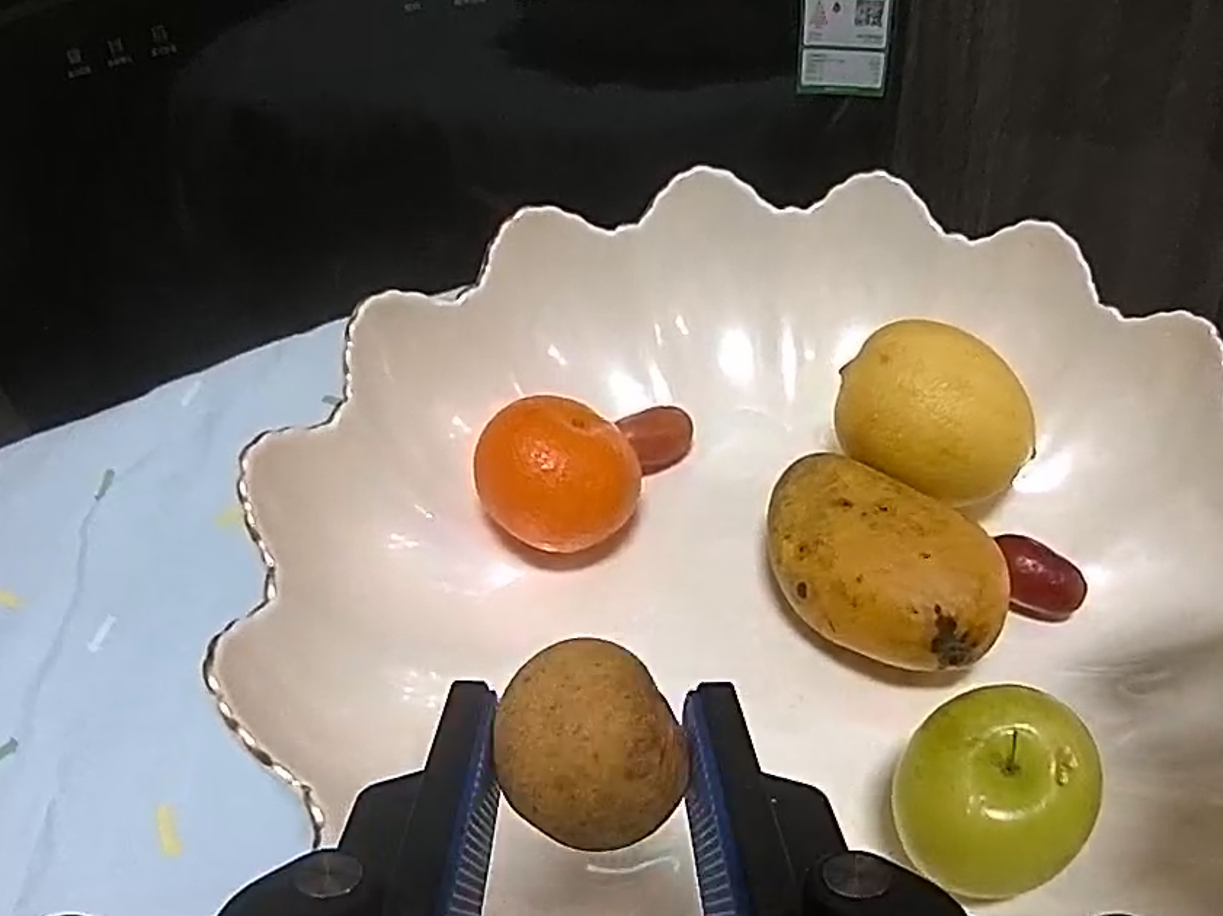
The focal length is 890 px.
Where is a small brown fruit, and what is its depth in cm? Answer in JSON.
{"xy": [588, 736], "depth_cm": 10.4}
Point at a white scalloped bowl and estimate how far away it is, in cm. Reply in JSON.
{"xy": [1201, 663], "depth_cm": 19.7}
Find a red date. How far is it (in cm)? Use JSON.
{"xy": [1049, 585], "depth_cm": 22.6}
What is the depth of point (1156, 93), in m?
0.368
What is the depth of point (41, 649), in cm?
25.2
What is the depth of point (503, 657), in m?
0.238
